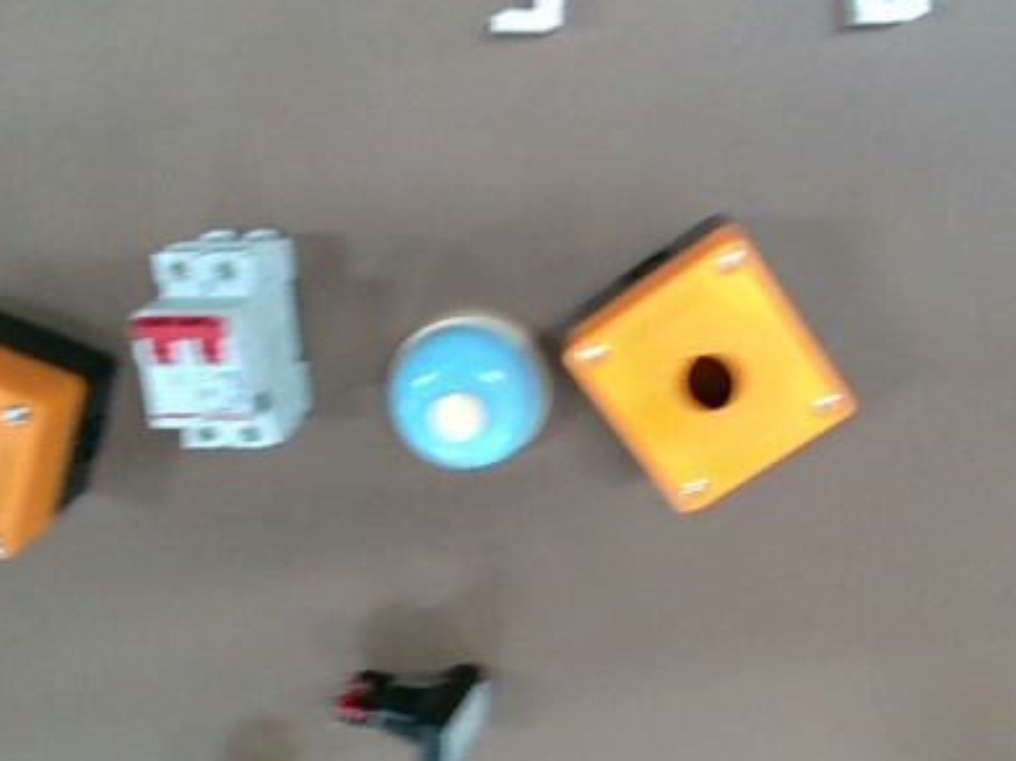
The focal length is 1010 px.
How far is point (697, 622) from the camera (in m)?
0.468
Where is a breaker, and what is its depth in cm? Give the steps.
Position in the image: (214, 344)
Edges: (205, 234), (231, 448)
Size in the image = √((231 − 205)² + (448 − 234)²) = 216 px
Real size ≈ 8.1 cm
Distance = focal length × real size / size in the image = 1010 × 8.1 / 216 = 37.9 cm
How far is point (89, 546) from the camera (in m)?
0.459
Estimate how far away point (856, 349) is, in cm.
41.9
